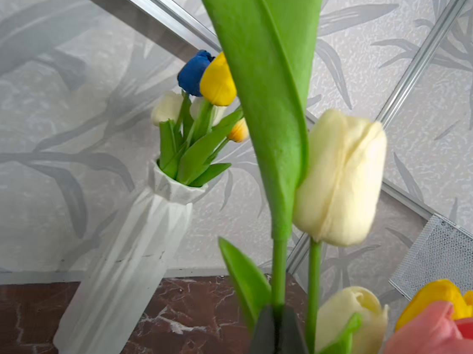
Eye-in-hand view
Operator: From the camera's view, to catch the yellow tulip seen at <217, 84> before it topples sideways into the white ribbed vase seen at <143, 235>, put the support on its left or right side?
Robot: left
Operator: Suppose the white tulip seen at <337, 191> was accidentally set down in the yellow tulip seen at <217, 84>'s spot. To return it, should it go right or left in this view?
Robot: right
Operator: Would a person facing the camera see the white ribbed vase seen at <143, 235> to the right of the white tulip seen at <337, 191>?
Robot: yes
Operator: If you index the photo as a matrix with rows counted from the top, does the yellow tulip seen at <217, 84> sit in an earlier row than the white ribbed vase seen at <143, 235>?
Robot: yes
